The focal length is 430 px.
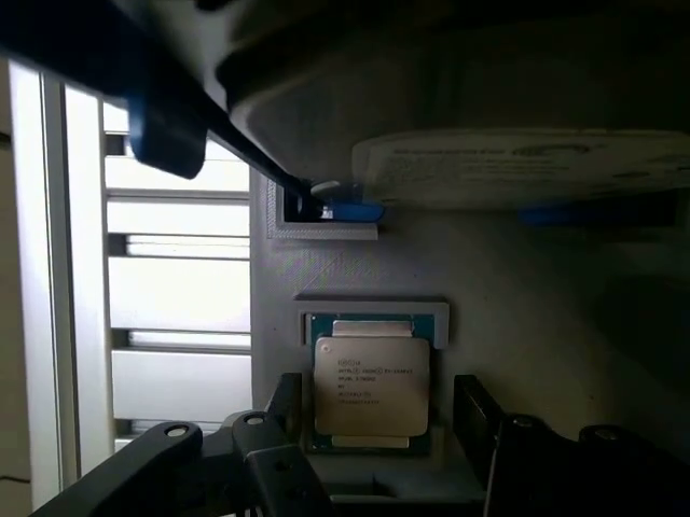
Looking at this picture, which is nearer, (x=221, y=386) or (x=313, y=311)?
(x=313, y=311)

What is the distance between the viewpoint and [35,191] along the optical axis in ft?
0.536

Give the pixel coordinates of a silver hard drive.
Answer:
(528, 168)

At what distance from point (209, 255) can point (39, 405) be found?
0.311ft

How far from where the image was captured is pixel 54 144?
164mm

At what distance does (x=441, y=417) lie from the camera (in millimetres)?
164

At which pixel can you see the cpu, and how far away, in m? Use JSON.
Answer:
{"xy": [372, 387], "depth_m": 0.150}

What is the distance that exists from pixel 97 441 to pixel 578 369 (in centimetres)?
19.7

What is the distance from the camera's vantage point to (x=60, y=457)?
6.93 inches

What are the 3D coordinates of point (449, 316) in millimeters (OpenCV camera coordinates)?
(37, 19, 150)

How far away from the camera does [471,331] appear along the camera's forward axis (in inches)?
6.35

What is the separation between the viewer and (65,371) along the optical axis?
17.4 cm

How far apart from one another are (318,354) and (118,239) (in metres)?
0.095

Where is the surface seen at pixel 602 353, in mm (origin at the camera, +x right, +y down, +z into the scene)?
(99, 35, 161)

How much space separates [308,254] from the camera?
15.9cm

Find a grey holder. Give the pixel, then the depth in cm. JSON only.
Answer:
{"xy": [440, 311], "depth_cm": 15.1}

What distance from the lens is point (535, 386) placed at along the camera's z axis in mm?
163
